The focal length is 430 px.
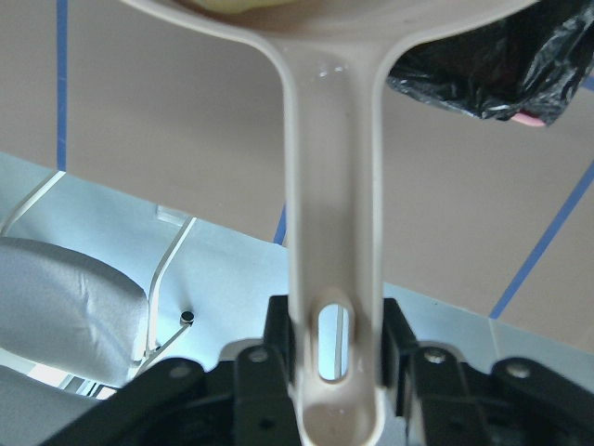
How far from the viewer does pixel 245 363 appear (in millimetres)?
105

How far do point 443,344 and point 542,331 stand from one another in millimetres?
375

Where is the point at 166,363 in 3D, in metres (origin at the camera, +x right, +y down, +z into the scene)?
(-0.033, 0.035, 0.104)

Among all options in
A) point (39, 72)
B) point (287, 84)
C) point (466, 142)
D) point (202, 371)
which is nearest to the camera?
point (202, 371)

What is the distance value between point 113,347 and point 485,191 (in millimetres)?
868

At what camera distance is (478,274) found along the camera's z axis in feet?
1.333

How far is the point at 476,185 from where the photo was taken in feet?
1.228

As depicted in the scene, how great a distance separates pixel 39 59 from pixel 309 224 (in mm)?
376

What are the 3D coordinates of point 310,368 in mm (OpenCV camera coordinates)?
(3, 49, 143)

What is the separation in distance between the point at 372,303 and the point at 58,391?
3.784 ft

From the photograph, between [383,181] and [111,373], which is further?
[111,373]

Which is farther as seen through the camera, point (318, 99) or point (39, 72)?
point (39, 72)

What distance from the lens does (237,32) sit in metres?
0.136

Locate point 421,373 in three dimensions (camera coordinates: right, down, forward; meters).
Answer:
(0.028, 0.035, 0.101)

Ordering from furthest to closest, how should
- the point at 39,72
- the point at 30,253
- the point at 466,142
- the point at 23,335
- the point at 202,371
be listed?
the point at 23,335 → the point at 30,253 → the point at 39,72 → the point at 466,142 → the point at 202,371

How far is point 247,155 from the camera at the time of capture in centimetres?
39.9

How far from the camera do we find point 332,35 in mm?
139

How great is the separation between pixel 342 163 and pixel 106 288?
890 millimetres

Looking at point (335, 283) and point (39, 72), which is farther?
point (39, 72)

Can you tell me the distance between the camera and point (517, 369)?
0.336 ft

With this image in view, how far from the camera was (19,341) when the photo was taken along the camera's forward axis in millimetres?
980

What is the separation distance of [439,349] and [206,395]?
0.195ft

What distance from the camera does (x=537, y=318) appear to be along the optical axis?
41.8 centimetres
